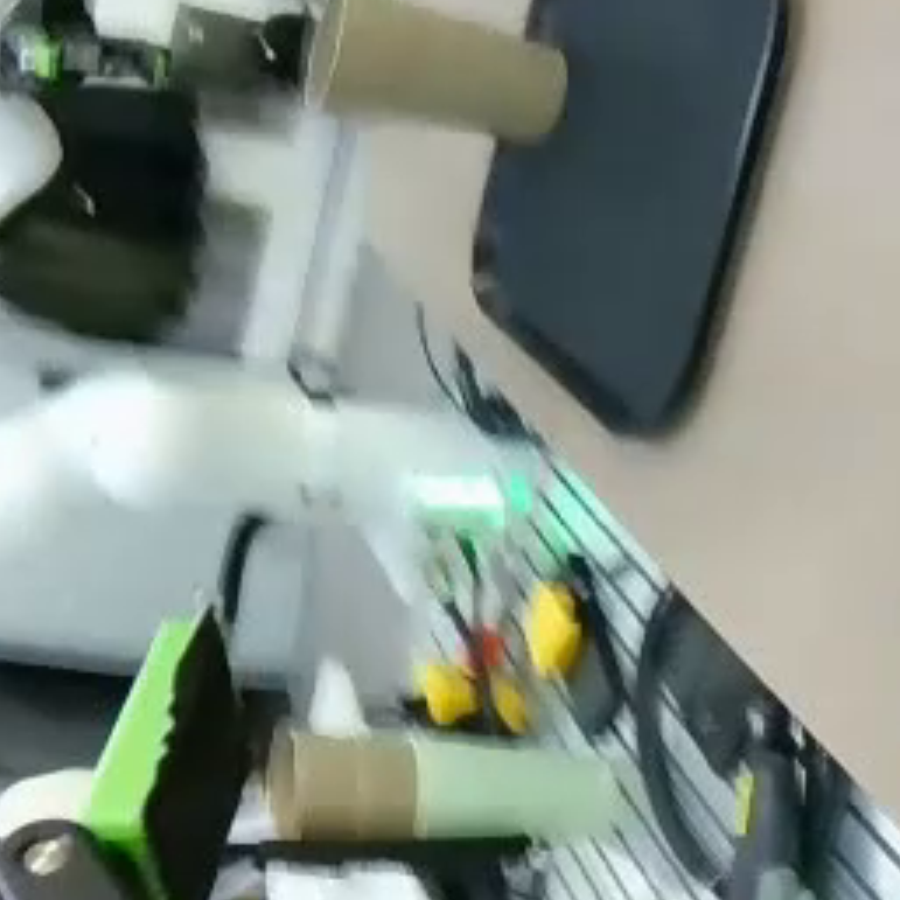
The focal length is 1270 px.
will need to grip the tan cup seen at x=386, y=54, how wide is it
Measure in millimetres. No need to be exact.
approx. 67 millimeters
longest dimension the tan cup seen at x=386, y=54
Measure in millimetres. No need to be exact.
approx. 170 millimeters
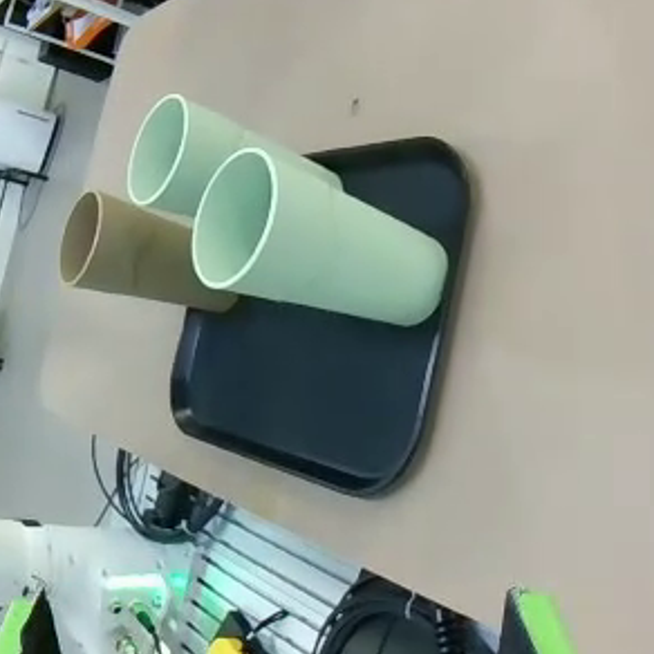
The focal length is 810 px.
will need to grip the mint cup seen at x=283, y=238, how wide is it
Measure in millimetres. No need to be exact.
approx. 72 millimeters
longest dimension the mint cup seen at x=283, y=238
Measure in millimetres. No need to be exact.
approx. 171 millimeters
